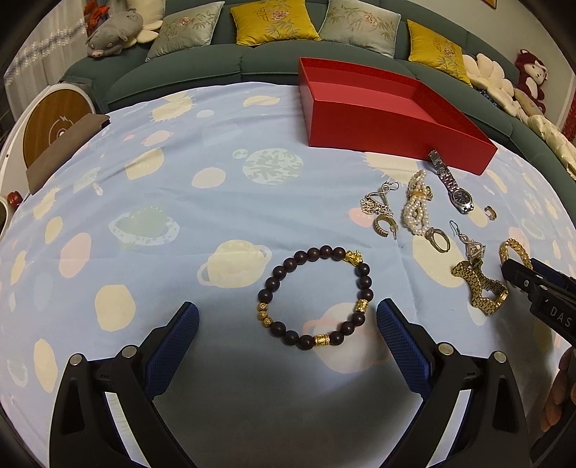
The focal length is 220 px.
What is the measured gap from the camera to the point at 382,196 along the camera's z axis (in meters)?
0.167

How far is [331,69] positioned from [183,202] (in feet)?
1.128

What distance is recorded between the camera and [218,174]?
0.175 metres

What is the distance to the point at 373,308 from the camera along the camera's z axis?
0.117m

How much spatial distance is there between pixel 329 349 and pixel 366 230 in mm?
83

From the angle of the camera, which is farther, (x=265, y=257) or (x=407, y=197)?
(x=407, y=197)

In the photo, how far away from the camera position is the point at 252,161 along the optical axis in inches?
7.28

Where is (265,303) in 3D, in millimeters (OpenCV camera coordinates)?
(-13, 33, 116)

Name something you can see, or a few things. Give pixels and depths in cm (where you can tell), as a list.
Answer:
- empty red box (391,113): 15.9 cm
- dark bead bracelet (316,297)

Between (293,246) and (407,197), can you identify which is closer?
(293,246)

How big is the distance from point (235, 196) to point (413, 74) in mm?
1013

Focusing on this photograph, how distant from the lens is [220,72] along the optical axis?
64.0cm

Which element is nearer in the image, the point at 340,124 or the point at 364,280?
the point at 364,280

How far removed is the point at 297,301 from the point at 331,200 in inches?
3.17

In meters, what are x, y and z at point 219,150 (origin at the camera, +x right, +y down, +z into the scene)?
(-0.067, -0.088, 0.194)

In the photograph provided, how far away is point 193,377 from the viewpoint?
3.64 inches

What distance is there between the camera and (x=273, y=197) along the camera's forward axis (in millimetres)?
161

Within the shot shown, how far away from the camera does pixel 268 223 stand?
148 millimetres
